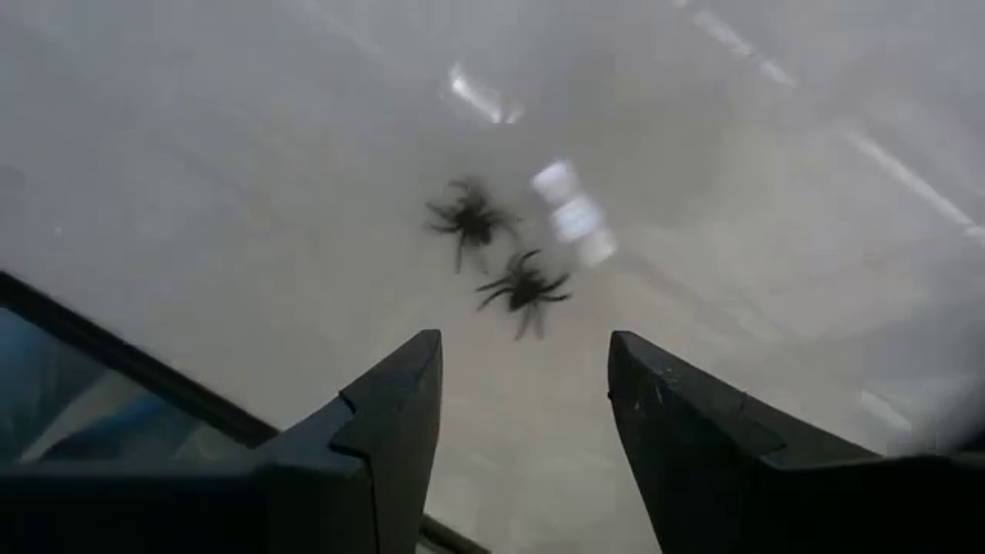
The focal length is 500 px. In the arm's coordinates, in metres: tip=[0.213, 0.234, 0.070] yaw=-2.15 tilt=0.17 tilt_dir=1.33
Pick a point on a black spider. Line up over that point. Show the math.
Black spider: at (528, 290)
Where the gripper would land: (554, 246)
Gap right in the image: about -0.008 m
Gap up in the image: about -0.017 m
Image right, in the arm's axes = (cos(yaw), sin(yaw)) = (cos(-2.15), sin(-2.15)) = (-0.547, -0.837)
Image up, in the arm's axes = (-sin(yaw), cos(yaw)) = (0.837, -0.547)
Move = gap right * image right + gap up * image up = -0.008 * (-0.547, -0.837) + (-0.017) * (0.837, -0.547) = (-0.010, 0.016) m
Goal = tip + move = (0.213, 0.234) + (-0.010, 0.016) = (0.203, 0.250) m
Length of the move = sqrt((-0.010)^2 + 0.016^2) = 0.019 m
Lined up before moving (within 0.02 m)? 0.019 < 0.02, so yes
